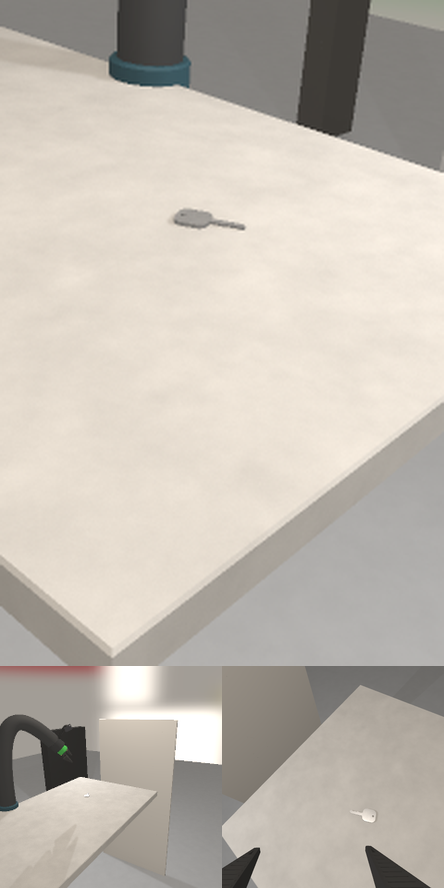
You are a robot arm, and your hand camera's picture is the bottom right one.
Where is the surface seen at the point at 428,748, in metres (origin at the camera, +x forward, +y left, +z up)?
(0.391, -0.220, 0.067)

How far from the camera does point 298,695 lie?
67.9 centimetres

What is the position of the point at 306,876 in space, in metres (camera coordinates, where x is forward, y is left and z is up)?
(0.313, 0.052, -0.193)

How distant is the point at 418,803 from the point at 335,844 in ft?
0.623

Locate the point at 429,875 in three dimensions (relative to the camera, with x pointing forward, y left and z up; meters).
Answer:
(0.291, -0.165, -0.170)

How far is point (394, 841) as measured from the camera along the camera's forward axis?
12.59 inches

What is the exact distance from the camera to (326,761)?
412 mm

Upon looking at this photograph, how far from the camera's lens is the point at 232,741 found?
56.3 centimetres

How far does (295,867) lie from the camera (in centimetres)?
32.1

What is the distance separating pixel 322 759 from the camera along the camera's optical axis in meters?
0.417

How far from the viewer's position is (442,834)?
1.032 feet

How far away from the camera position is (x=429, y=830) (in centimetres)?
32.0

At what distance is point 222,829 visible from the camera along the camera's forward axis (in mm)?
375

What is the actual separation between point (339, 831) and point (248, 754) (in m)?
0.515

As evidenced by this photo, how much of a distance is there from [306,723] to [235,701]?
1.199 ft
